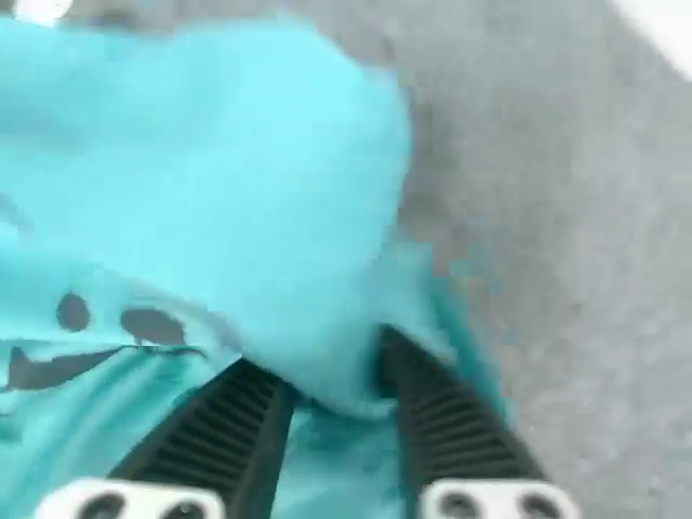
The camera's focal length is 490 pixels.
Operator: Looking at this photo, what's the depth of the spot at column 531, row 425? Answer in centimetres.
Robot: 25.4
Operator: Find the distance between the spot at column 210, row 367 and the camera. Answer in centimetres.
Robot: 18.8
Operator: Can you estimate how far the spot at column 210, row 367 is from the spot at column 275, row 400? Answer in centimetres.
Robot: 9.1
